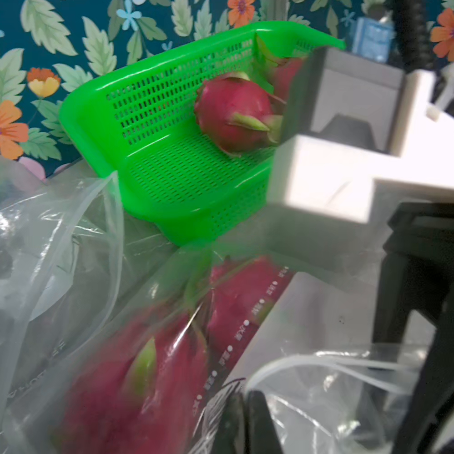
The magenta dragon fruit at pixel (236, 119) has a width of 10.0 centimeters.
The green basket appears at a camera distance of 42.4 centimeters.
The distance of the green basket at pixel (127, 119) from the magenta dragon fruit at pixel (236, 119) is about 16.2 centimeters.
